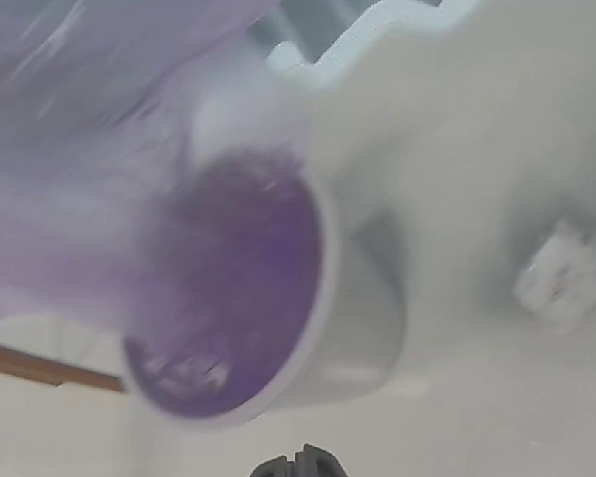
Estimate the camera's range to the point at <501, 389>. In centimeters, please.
34.0 cm
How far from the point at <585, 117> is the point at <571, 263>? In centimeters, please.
23.1 cm
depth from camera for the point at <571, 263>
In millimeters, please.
286 mm
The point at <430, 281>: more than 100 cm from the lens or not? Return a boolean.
false
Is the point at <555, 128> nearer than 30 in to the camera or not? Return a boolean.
true
